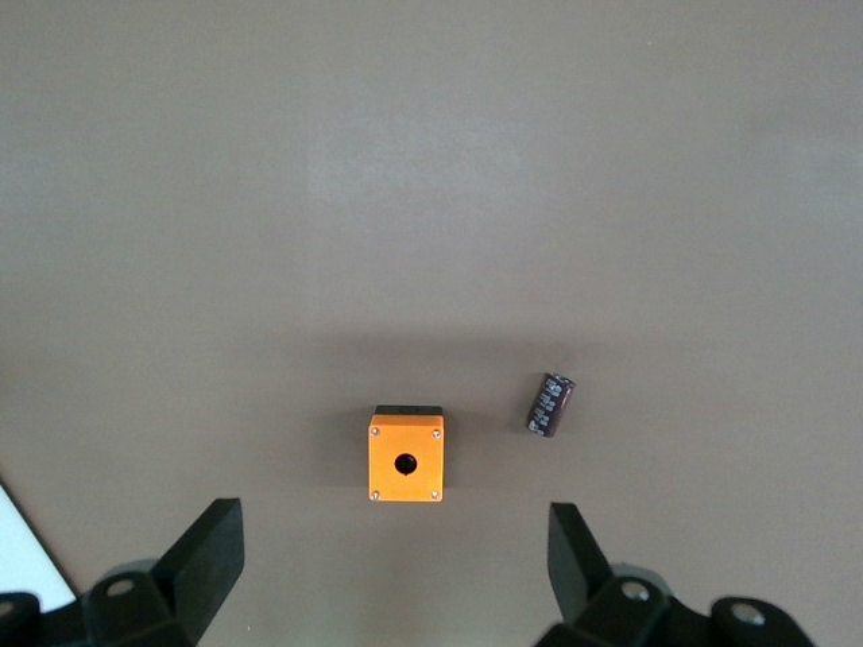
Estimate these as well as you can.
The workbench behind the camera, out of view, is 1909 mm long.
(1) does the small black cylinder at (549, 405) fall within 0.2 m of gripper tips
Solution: No.
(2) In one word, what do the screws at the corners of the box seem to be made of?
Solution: Metal
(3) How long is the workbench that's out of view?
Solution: The workbench is 1909 mm long.
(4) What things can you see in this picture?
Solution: An orange and black box, a dark printed cylinder, black gripper fingers and part of a pale object at the left edge.
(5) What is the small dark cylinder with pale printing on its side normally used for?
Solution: It looks like a capacitor, which is normally used to store electrical charge in a circuit.
